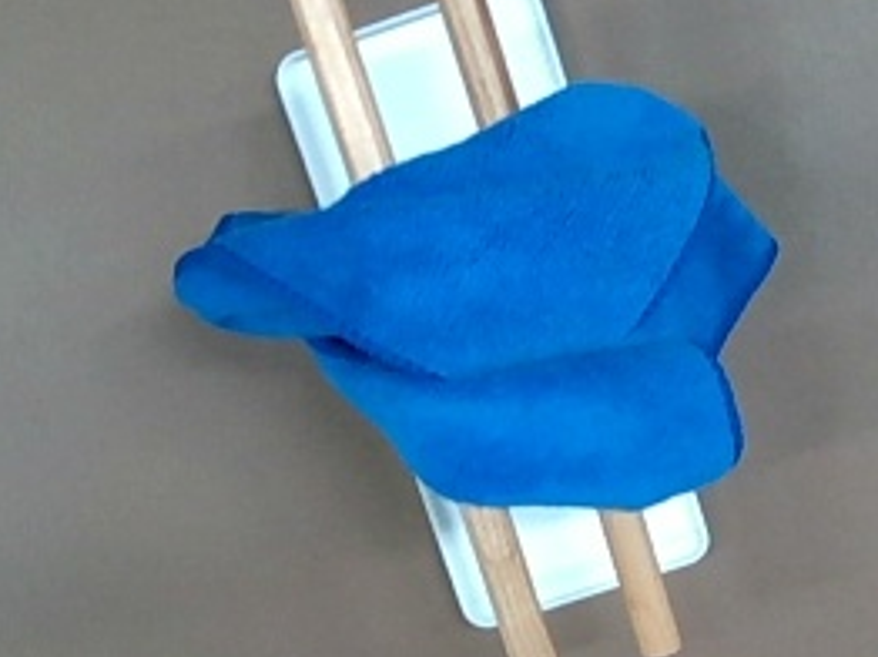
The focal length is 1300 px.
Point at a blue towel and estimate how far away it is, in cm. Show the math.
Location: (524, 296)
Endpoints: (434, 156), (565, 504)
Span in the image = √((565 − 434)² + (504 − 156)²) = 372 px
Real span ≈ 11.1 cm
Depth = focal length × real span / span in the image = 1300 × 11.1 / 372 = 38.8 cm
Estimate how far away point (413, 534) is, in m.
0.53
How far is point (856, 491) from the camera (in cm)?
53.1
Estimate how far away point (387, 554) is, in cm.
53.6
